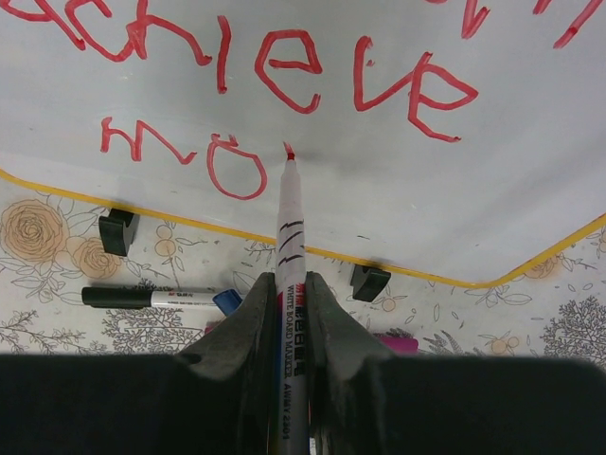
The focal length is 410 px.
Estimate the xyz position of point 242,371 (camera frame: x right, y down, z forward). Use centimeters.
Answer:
(-0.9, 2.2, 6.3)

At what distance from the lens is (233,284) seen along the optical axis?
26.4 centimetres

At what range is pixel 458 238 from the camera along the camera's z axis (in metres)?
0.215

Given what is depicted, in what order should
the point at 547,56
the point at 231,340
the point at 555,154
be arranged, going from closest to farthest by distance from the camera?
1. the point at 231,340
2. the point at 547,56
3. the point at 555,154

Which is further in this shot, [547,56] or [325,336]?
[547,56]

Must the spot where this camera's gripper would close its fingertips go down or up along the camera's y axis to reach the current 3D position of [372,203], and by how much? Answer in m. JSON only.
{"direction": "up", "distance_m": 0.032}

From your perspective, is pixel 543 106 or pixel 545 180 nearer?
pixel 543 106

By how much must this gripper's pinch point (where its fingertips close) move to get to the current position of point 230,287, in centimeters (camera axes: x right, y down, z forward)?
(-4.2, 1.9, 11.5)

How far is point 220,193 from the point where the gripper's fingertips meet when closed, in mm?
75

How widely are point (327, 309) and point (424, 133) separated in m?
0.087

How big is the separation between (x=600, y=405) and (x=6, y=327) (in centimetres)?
31.1

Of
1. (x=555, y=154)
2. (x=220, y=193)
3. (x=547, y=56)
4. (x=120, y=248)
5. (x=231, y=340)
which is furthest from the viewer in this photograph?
(x=120, y=248)

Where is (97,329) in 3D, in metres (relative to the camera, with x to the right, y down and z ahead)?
(-0.133, 0.066, 0.259)

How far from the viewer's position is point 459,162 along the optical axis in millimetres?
168

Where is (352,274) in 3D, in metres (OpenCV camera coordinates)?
(0.033, 0.031, 0.272)

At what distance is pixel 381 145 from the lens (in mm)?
164

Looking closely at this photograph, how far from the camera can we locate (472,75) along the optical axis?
13.4cm

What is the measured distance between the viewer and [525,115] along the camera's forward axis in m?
0.145

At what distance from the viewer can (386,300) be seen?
278mm

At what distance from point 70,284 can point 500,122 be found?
0.827ft

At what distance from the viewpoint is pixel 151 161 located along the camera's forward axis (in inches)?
7.42

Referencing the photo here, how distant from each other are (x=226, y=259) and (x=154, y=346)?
0.076 meters

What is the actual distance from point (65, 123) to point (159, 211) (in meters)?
0.067

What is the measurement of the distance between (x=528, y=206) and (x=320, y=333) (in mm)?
141

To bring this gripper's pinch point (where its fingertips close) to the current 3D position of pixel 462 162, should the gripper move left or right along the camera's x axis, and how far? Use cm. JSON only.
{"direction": "right", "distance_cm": 6.9}

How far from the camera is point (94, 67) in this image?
0.481 feet
